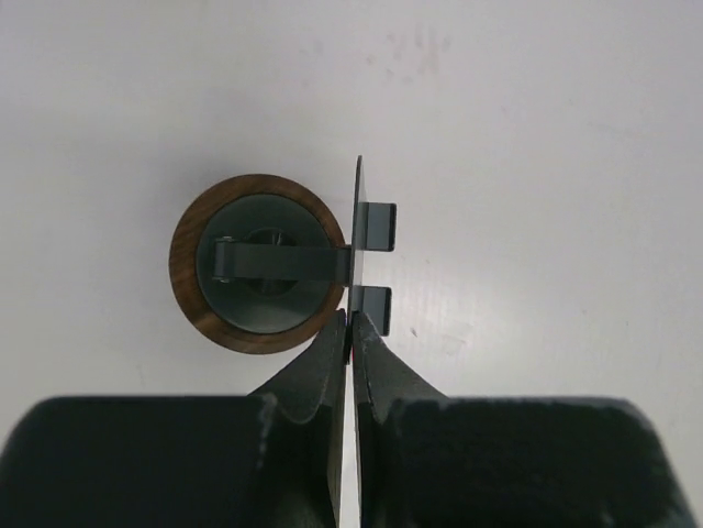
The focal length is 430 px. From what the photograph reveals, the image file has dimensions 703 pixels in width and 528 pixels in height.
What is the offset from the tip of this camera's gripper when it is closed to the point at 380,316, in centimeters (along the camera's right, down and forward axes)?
(1.2, 0.0, 1.8)

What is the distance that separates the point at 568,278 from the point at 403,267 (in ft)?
0.42

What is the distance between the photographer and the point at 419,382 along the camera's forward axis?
87 millimetres

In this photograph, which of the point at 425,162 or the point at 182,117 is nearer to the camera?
the point at 182,117

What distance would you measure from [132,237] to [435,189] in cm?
20.6

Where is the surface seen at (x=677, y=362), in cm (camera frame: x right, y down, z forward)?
(25.6, 7.2, 33.7)

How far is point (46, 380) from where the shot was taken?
0.27 meters

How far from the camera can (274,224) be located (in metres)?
0.20

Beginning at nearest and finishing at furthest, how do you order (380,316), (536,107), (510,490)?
(510,490), (380,316), (536,107)

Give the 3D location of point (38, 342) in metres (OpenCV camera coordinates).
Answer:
(-0.200, 0.045, 0.270)

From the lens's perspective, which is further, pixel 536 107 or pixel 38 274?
pixel 536 107

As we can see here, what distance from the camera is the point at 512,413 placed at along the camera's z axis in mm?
34

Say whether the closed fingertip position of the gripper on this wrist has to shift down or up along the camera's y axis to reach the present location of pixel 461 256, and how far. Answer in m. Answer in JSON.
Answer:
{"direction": "up", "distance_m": 0.027}

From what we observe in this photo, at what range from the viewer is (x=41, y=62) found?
267mm

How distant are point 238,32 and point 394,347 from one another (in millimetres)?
237

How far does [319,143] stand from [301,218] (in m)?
0.11

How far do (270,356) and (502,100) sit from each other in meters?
0.24

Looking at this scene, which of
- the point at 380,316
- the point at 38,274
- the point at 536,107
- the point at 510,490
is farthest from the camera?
the point at 536,107

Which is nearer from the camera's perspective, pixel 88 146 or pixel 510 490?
pixel 510 490

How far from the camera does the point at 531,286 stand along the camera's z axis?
1.043 ft

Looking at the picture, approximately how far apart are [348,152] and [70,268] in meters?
0.20

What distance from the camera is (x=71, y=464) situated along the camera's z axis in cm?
3.1

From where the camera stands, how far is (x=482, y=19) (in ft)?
1.01

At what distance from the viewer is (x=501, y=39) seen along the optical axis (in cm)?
31.0

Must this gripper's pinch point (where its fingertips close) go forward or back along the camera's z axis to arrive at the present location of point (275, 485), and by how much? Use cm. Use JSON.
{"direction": "back", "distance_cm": 11.0}

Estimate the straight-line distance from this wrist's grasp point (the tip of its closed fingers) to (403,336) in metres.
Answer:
0.16

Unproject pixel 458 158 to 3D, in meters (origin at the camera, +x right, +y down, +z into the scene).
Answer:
(0.075, -0.080, 0.307)
